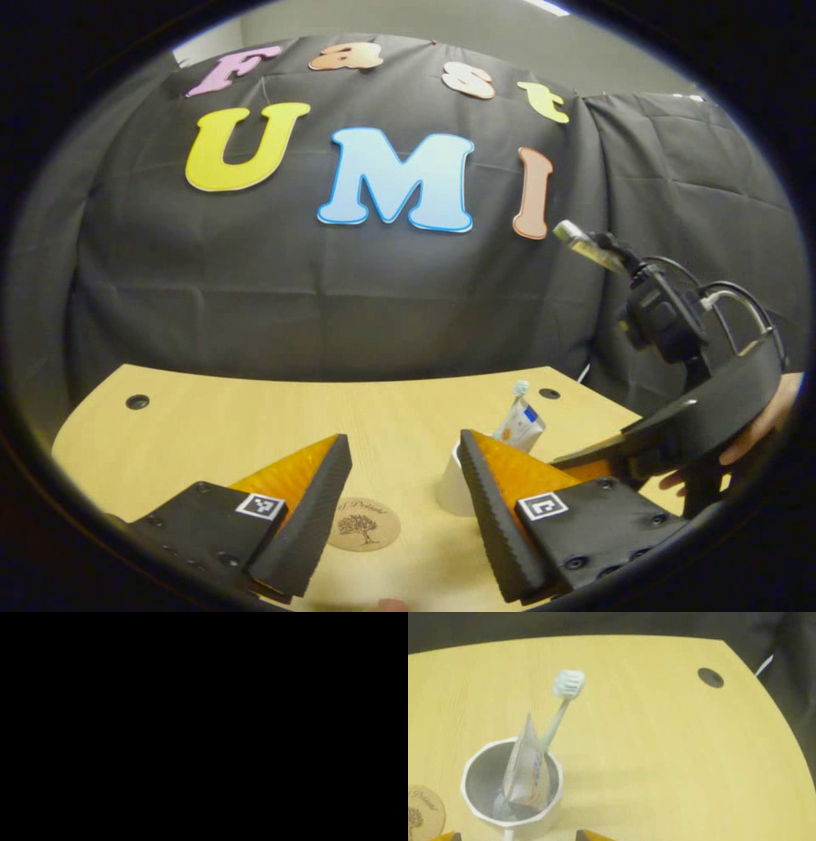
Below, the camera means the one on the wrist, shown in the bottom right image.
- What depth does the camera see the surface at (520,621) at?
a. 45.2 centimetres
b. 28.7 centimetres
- a. 45.2 centimetres
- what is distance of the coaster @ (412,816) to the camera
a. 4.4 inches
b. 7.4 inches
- b. 7.4 inches
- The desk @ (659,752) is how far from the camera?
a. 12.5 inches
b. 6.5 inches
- a. 12.5 inches
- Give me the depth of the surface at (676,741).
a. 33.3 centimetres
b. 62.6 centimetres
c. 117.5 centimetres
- a. 33.3 centimetres
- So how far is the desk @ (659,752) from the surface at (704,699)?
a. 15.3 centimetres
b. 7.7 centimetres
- a. 15.3 centimetres
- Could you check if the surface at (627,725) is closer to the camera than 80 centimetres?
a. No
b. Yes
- b. Yes
